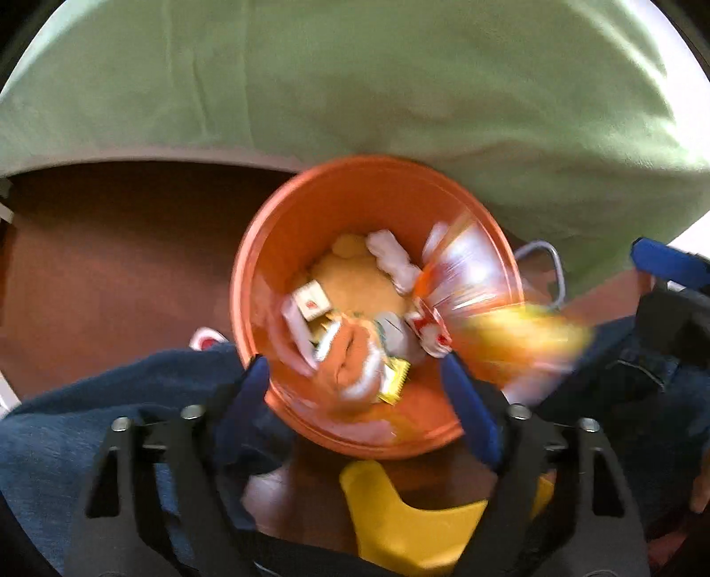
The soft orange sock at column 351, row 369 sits 28 centimeters from the camera.
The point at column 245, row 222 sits 45 centimeters from the camera.
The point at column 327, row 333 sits 31 centimeters from the camera.
